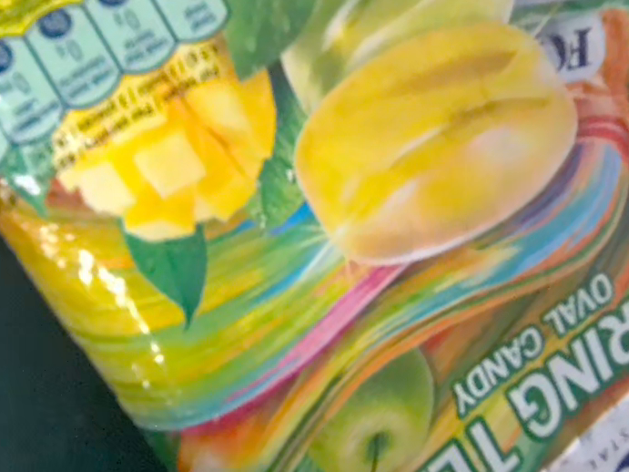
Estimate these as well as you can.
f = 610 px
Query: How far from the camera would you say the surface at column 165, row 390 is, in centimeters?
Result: It's about 8 centimeters away.
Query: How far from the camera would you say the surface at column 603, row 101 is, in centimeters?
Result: It's about 11 centimeters away.
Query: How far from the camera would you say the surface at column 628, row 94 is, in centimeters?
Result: It's about 11 centimeters away.
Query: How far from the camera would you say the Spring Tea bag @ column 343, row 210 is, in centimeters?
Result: It's about 9 centimeters away.
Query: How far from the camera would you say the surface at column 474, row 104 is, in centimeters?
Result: It's about 10 centimeters away.
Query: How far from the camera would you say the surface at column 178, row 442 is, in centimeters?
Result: It's about 9 centimeters away.
